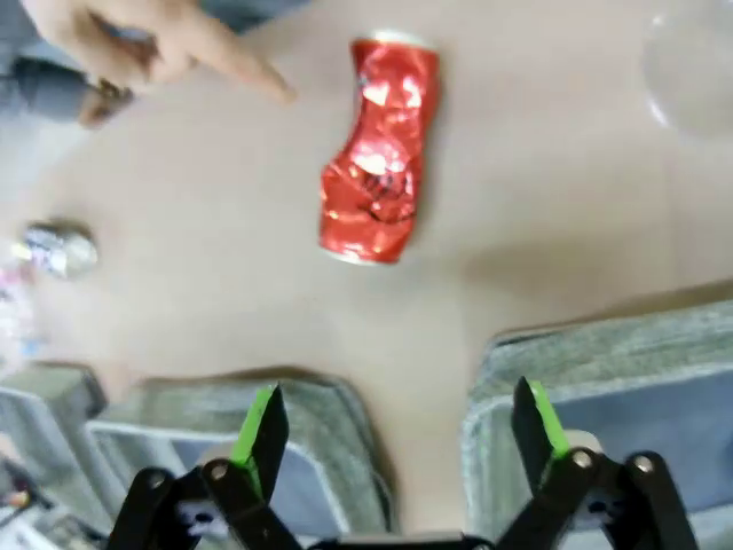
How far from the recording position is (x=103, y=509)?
410 millimetres

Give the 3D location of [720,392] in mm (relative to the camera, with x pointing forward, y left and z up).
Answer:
(208, -245, -73)

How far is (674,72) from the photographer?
0.573 ft

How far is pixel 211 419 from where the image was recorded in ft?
0.962

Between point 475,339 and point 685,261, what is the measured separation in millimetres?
148

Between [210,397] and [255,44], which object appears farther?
[210,397]

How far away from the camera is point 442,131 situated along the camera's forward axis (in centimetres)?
23.9

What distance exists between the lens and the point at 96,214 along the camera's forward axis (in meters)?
0.372

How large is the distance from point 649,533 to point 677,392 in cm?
21.5

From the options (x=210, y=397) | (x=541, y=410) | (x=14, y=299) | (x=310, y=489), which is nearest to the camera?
(x=541, y=410)

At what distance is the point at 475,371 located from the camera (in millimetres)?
276

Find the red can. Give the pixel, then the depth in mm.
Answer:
(378, 149), 211 mm

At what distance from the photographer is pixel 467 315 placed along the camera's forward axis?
0.267m

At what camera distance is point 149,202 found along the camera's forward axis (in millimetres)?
338

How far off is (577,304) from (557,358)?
1.74 inches

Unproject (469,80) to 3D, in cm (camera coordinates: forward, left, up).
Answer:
(22.4, -6.1, 12.1)

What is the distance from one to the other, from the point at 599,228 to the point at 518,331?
83 millimetres

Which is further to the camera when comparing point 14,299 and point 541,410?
point 14,299
